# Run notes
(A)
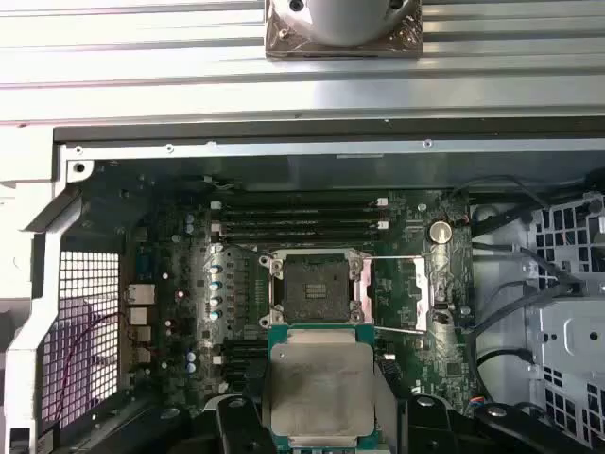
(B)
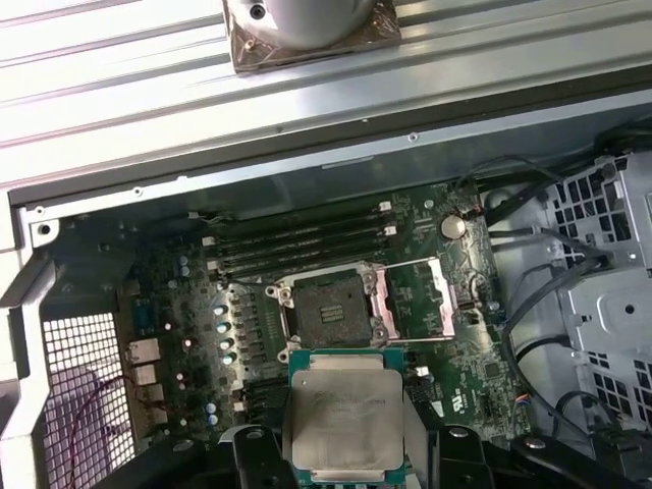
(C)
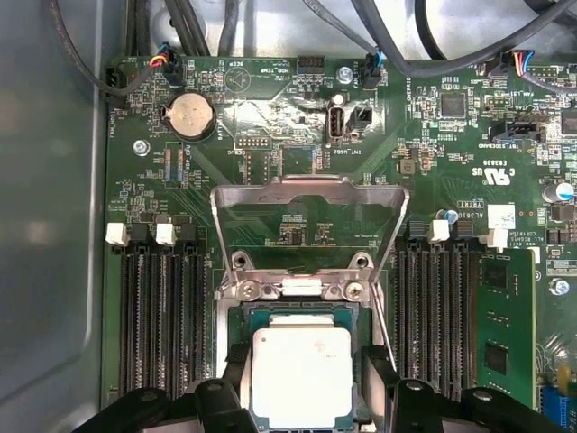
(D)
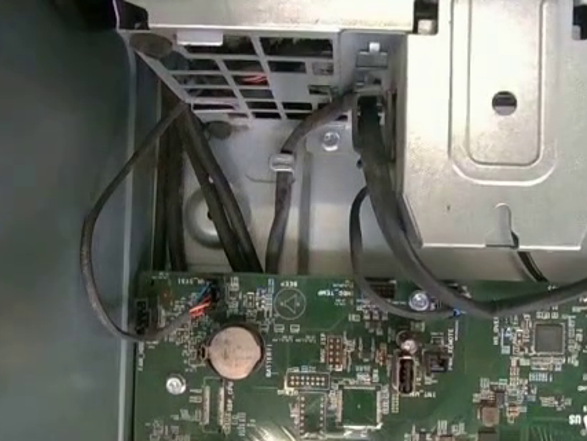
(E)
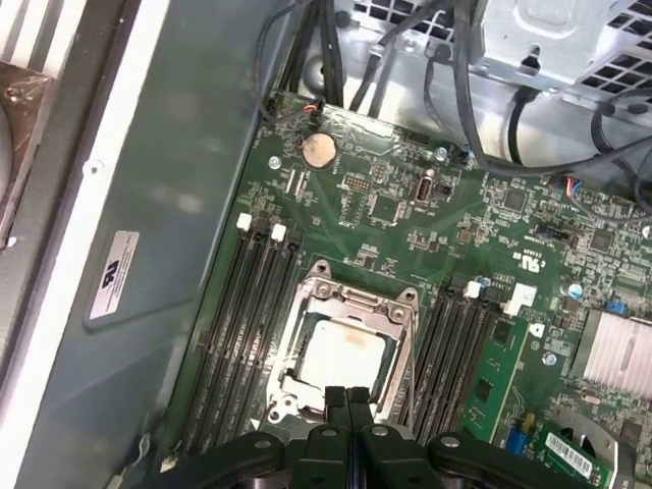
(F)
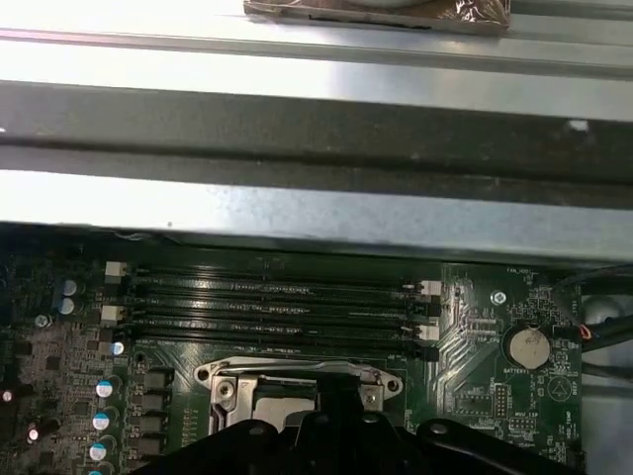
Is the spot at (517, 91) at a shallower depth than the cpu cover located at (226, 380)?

no

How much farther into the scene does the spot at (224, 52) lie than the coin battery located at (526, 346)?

roughly 4.3 cm

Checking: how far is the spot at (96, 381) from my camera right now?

roughly 19.1 cm

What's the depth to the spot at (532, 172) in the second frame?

roughly 35.7 cm

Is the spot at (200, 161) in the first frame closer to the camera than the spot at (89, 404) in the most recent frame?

no

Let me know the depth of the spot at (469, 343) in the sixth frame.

roughly 19.7 cm

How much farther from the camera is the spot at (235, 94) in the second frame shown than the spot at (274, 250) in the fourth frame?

15.4 cm

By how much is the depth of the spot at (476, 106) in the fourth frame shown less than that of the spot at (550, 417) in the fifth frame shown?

9.0 cm

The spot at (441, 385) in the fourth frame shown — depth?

roughly 20.5 cm

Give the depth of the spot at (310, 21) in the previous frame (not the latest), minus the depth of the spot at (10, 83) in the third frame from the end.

11.6 cm

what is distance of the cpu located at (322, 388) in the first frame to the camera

roughly 15.4 cm

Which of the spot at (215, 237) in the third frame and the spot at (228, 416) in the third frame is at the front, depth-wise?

the spot at (228, 416) in the third frame

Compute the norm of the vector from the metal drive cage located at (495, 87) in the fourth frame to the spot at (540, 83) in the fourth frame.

roughly 1.1 cm

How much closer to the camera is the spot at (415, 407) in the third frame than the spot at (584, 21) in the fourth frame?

4.1 cm

